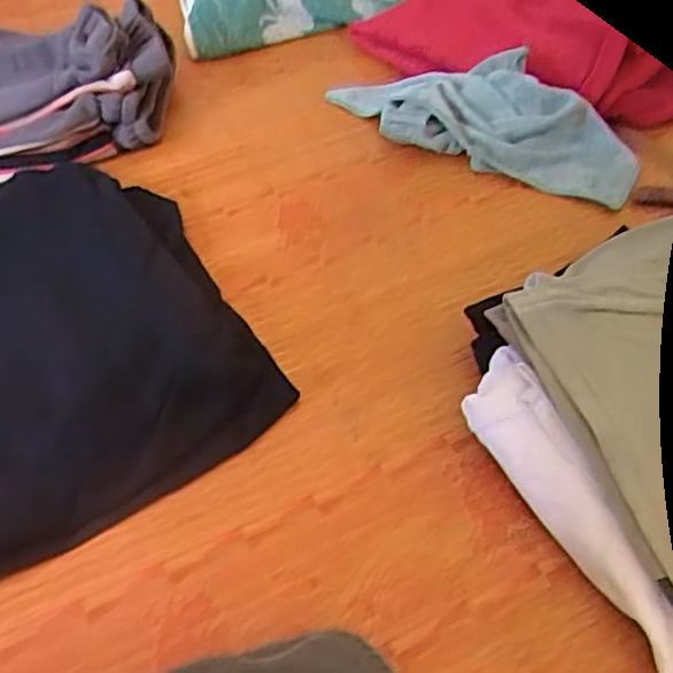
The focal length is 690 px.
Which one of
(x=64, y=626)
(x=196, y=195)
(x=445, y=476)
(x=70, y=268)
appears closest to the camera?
(x=64, y=626)

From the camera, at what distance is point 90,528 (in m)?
0.430

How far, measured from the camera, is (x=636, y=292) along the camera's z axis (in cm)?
41.5

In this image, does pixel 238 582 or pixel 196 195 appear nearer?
pixel 238 582

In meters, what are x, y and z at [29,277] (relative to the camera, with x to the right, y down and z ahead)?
(-0.240, -0.046, 0.543)

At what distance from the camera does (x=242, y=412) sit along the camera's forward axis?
47.1 cm

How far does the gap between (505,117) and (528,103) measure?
0.022 metres

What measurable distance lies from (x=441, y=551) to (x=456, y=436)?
3.16 inches

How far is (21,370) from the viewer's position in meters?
0.487

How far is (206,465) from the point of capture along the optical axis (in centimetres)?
45.8

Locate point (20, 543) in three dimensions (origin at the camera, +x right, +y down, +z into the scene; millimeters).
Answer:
(-192, 126, 421)

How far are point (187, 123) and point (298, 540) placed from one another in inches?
17.35

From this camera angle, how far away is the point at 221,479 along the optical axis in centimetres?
44.9

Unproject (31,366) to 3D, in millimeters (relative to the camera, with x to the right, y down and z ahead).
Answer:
(-215, 21, 489)

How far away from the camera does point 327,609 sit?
392 millimetres

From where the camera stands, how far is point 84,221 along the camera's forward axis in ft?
1.889

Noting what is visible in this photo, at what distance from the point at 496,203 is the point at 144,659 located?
436 mm

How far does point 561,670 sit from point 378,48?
0.602 metres

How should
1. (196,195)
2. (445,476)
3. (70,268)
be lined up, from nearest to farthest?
(445,476) < (70,268) < (196,195)

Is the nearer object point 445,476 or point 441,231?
point 445,476

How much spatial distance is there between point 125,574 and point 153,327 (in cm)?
17.0

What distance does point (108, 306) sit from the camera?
0.514 metres

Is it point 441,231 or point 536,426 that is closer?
point 536,426
